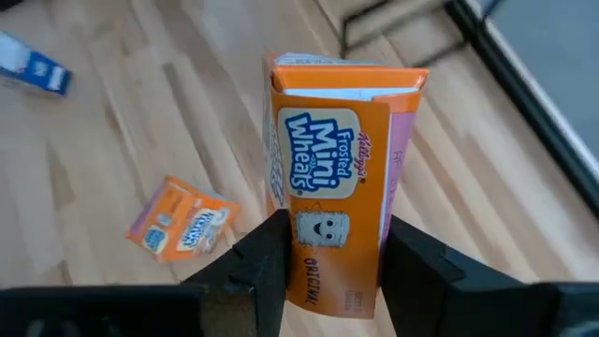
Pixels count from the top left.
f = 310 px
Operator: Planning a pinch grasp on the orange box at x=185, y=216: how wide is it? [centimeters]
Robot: 7.3 cm.
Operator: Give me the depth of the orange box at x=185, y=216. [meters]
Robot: 0.285 m.
